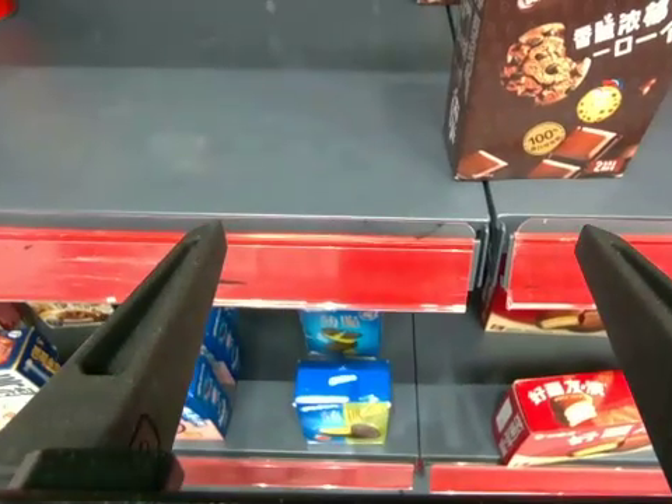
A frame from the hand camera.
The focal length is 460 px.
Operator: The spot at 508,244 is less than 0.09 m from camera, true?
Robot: No
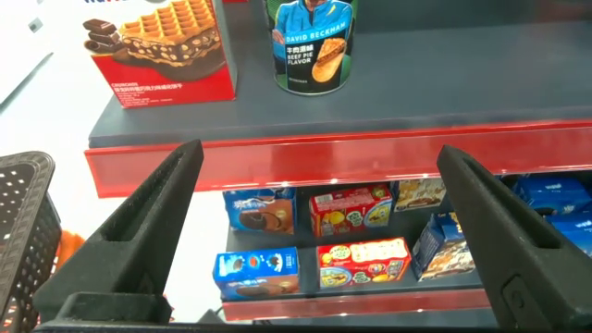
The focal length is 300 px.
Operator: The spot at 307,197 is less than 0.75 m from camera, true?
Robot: Yes
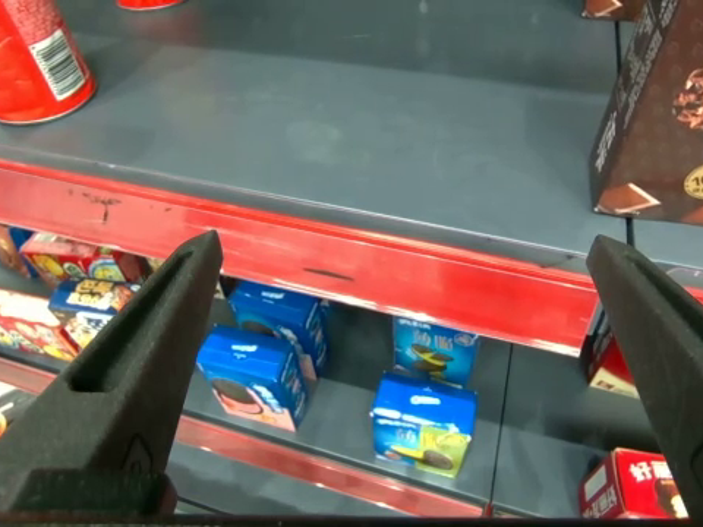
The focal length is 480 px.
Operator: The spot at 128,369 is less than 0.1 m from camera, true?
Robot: Yes
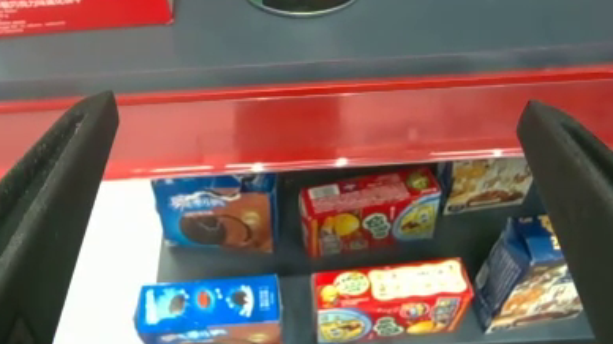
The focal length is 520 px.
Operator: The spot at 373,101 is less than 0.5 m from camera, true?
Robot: Yes
